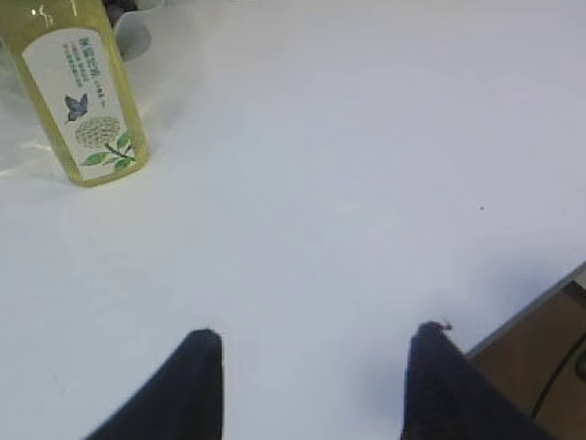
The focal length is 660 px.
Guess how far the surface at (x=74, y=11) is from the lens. about 368 mm
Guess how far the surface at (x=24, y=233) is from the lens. about 444 mm
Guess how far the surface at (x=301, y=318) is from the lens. about 396 mm
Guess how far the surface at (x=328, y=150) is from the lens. about 477 mm
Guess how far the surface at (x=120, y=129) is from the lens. about 438 mm
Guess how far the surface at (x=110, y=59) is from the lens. about 399 mm
